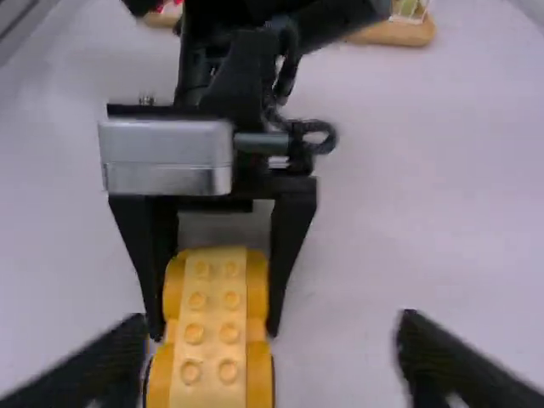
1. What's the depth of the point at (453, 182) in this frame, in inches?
10.9in
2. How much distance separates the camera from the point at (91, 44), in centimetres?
36.3cm
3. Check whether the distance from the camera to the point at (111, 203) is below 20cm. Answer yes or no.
yes
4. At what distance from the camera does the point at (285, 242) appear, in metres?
0.170m
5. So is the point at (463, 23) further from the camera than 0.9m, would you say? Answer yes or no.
no
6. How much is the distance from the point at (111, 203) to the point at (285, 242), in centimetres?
8.6cm
